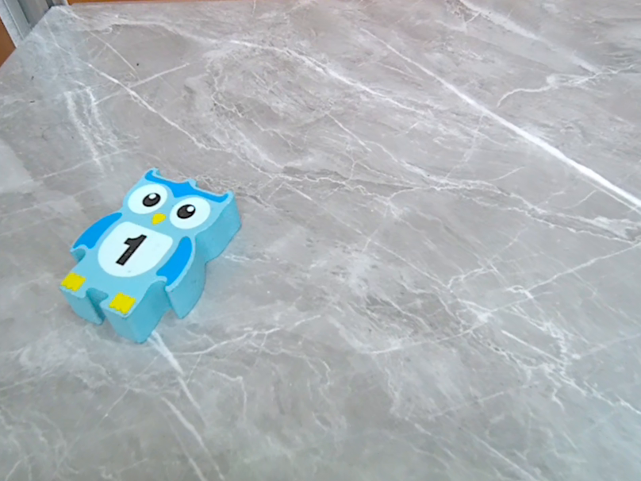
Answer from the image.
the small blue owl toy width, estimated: 54 millimeters
